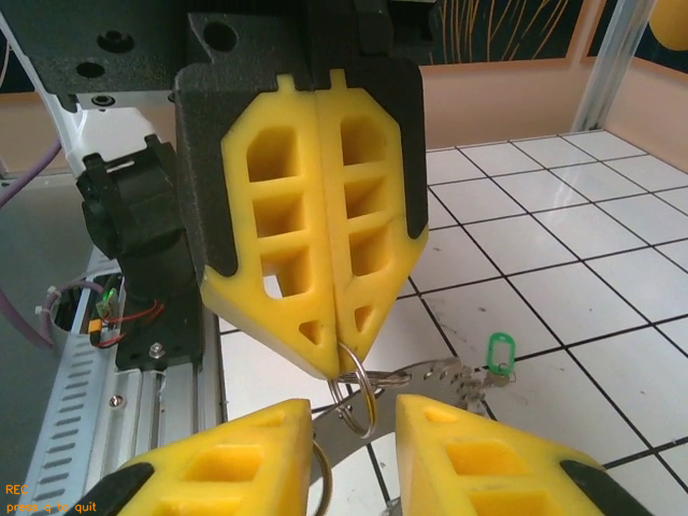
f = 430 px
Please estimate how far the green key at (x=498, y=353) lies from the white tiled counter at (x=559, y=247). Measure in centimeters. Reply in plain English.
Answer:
Straight-line distance, the green key at (x=498, y=353) to the white tiled counter at (x=559, y=247): 19.2cm.
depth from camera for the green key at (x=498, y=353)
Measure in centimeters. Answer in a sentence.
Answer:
The picture puts the green key at (x=498, y=353) at a depth of 37.5cm.
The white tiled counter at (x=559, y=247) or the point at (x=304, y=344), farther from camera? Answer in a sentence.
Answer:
For the white tiled counter at (x=559, y=247) versus the point at (x=304, y=344), the deeper object is the white tiled counter at (x=559, y=247).
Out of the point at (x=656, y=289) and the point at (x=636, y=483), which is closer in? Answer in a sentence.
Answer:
Of the point at (x=636, y=483) and the point at (x=656, y=289), the one nearer the lens is the point at (x=636, y=483).
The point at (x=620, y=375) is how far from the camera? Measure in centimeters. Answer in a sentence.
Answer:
Relative to the camera, the point at (x=620, y=375) sits at a depth of 35.8cm.
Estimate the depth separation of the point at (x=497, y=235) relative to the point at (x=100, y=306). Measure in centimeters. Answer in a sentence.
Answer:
The front-to-back separation from the point at (x=100, y=306) back to the point at (x=497, y=235) is 12.2cm.
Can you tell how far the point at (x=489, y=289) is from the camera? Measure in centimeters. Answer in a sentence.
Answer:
The distance from the camera to the point at (x=489, y=289) is 44.0cm.
